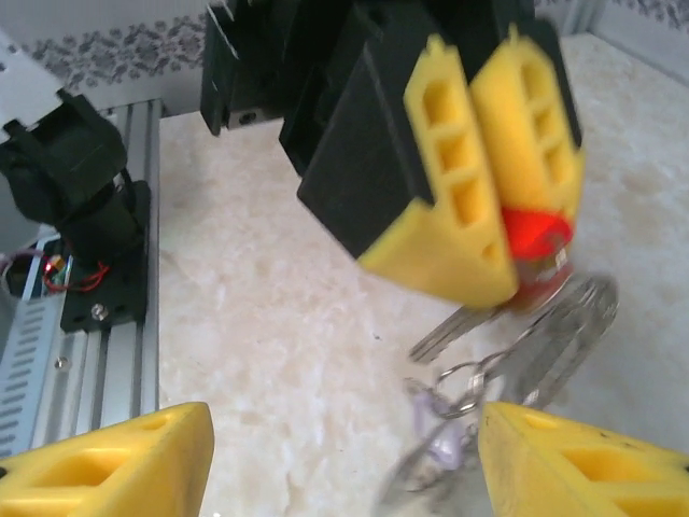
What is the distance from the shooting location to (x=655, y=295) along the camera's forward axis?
353 millimetres

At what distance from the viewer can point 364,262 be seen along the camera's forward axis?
114mm

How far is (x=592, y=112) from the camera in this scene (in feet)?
1.78

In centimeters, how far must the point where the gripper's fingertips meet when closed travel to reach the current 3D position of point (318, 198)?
6.1

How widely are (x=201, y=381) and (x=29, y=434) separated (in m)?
0.13

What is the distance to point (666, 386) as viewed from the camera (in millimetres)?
302

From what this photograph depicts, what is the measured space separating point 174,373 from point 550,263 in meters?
0.31

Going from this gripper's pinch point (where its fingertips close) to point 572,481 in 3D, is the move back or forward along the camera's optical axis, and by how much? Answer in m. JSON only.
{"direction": "back", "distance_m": 0.033}

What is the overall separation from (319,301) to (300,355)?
0.06 m

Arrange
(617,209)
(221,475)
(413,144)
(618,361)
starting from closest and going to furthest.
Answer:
(413,144), (221,475), (618,361), (617,209)

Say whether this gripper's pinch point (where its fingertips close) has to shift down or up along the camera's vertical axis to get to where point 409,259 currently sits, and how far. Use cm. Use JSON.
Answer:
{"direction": "up", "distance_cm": 3.6}

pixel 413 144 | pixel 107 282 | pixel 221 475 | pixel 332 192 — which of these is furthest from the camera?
pixel 107 282

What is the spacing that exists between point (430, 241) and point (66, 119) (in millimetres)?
341

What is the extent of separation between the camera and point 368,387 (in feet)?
1.04

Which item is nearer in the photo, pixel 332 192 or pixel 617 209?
pixel 332 192

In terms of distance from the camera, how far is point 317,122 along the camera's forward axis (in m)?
0.13

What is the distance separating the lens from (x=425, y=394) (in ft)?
1.01

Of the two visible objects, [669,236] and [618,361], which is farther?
[669,236]

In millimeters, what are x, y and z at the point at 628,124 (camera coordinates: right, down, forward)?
(351, -172, 519)

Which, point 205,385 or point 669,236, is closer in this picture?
point 205,385

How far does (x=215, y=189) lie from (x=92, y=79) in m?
0.30

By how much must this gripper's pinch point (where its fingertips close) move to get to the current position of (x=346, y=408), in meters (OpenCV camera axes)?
(0.000, 0.070, 0.214)

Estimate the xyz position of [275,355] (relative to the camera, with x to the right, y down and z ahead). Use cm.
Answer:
(-5.6, 7.4, 33.9)

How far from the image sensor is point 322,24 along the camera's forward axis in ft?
0.34

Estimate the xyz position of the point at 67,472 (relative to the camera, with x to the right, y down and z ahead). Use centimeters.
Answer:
(-4.5, 3.4, 6.8)

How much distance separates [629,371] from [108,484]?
35.5 cm

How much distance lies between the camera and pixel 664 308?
1.132 ft
